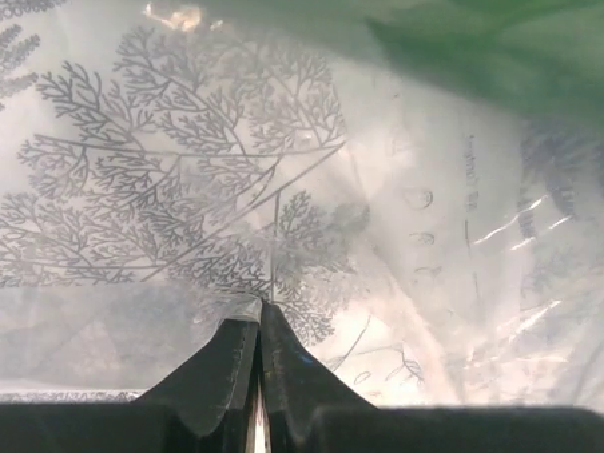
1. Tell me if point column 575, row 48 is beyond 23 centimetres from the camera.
no
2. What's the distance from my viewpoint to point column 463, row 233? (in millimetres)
approx. 154 millimetres
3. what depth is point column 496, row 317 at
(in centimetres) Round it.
approx. 18 centimetres
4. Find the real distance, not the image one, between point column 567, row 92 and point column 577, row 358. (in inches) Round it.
approx. 5 inches
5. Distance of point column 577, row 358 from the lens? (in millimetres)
approx. 213 millimetres
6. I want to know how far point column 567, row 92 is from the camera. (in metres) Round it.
approx. 0.13 metres
